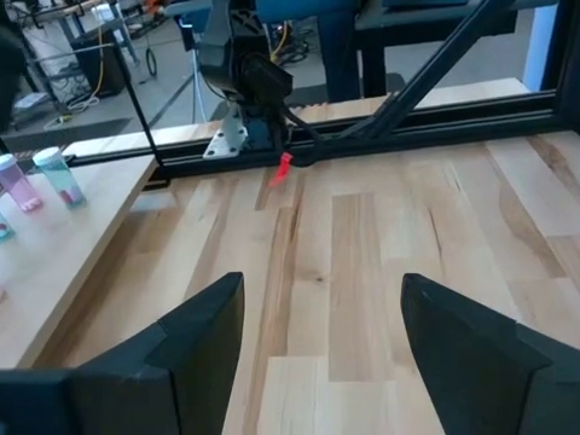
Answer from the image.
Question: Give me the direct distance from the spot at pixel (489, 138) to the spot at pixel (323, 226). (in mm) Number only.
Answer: 239

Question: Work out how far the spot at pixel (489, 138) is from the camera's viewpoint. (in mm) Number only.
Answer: 466

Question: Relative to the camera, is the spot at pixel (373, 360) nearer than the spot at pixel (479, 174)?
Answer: yes

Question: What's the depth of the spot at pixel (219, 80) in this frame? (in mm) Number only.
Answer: 444

